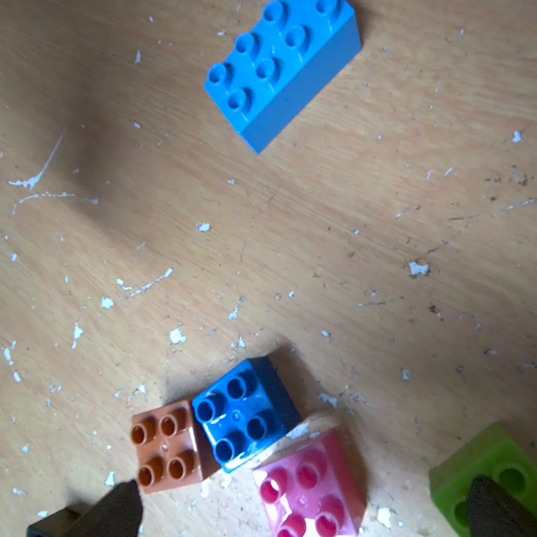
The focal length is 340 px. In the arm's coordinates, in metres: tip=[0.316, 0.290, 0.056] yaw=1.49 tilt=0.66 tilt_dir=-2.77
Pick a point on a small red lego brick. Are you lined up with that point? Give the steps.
Small red lego brick: at (311, 495)
Spot straight below the gripper: (322, 464)
Gap right in the image ≈ -0.005 m
Gap up in the image ≈ -0.010 m
Image right, in the arm's axes = (cos(yaw), sin(yaw)) = (cos(1.49), sin(1.49)) = (0.081, 0.997)
Image up, in the arm's axes = (-sin(yaw), cos(yaw)) = (-0.997, 0.081)
Move = gap right · image right + gap up · image up = -0.005 · (0.081, 0.997) + (-0.010) · (-0.997, 0.081) = (0.010, -0.006) m
New position = tip + move = (0.316, 0.290) + (0.010, -0.006) = (0.326, 0.284) m
Length of the move = √(0.010² + (-0.006)²) = 0.012 m
Lined up (within 0.02 m)? 0.012 < 0.02, so yes
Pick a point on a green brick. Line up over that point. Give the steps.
Green brick: at (490, 455)
Spot straight below the gripper: (322, 464)
Gap right in the image ≈ 0.053 m
Gap up in the image ≈ 0.009 m
Image right, in the arm's axes = (cos(yaw), sin(yaw)) = (cos(1.49), sin(1.49)) = (0.081, 0.997)
Image up, in the arm's axes = (-sin(yaw), cos(yaw)) = (-0.997, 0.081)
Move = gap right · image right + gap up · image up = 0.053 · (0.081, 0.997) + 0.009 · (-0.997, 0.081) = (-0.005, 0.054) m
New position = tip + move = (0.316, 0.290) + (-0.005, 0.054) = (0.311, 0.344) m
Length of the move = √((-0.005)² + 0.054²) = 0.054 m
Lined up to begin with (within 0.02 m)? 0.054 ≥ 0.02, so no
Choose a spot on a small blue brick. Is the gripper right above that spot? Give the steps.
Small blue brick: at (300, 45)
Spot straight below the gripper: (322, 464)
Gap right in the image ≈ -0.008 m
Gap up in the image ≈ 0.151 m
Image right, in the arm's axes = (cos(yaw), sin(yaw)) = (cos(1.49), sin(1.49)) = (0.081, 0.997)
Image up, in the arm's axes = (-sin(yaw), cos(yaw)) = (-0.997, 0.081)
Move = gap right · image right + gap up · image up = -0.008 · (0.081, 0.997) + 0.151 · (-0.997, 0.081) = (-0.151, 0.004) m
New position = tip + move = (0.316, 0.290) + (-0.151, 0.004) = (0.165, 0.294) m
Length of the move = √((-0.151)² + 0.004²) = 0.151 m
Lined up (within 0.02 m)? 0.151 ≥ 0.02, so no
